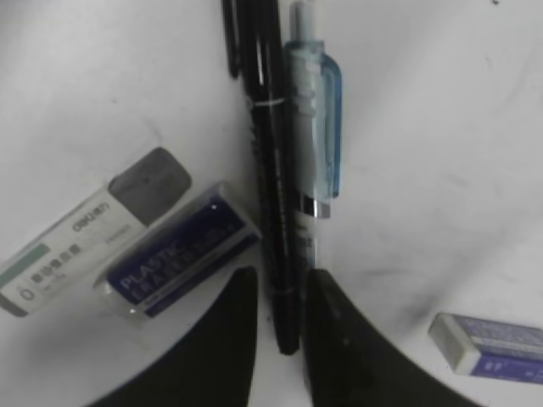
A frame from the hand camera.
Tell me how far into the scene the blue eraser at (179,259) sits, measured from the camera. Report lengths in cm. 12.3 cm
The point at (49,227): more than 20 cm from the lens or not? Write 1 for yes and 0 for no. 0
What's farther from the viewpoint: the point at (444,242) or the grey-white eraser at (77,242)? The point at (444,242)
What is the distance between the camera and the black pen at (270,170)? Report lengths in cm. 11.5 cm
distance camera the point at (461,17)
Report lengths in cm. 11.7 cm
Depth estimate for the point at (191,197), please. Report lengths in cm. 12.6 cm
